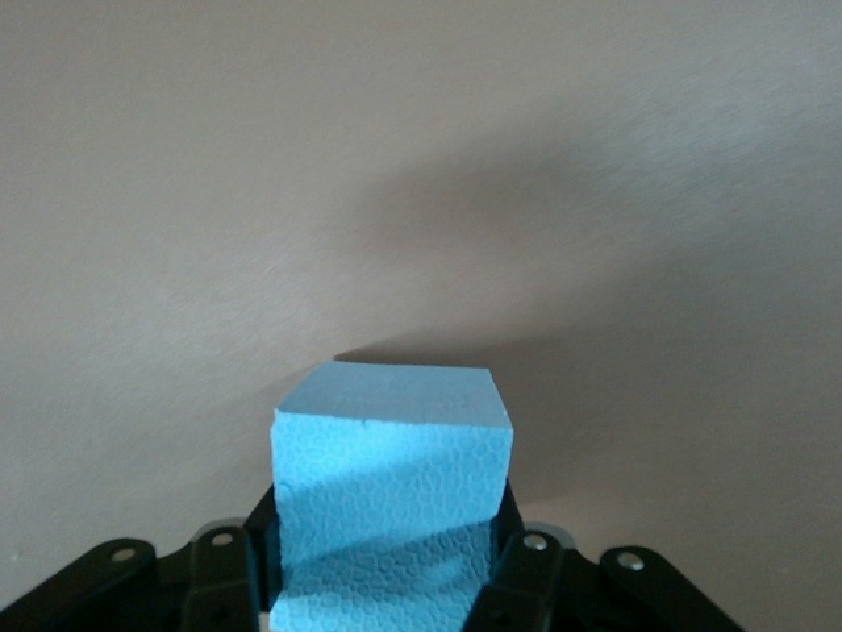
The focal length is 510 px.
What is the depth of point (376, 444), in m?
0.12
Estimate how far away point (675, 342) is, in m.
0.18
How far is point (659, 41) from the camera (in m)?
0.17
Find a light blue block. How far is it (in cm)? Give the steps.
Position in the image: (390, 454)
Edges: (276, 497), (500, 497)
Apparent size = 500 − 276 = 224 px
True size ≈ 5.4 cm
Distance = focal length × true size ÷ apparent size = 510 × 5.4 ÷ 224 = 12.3 cm
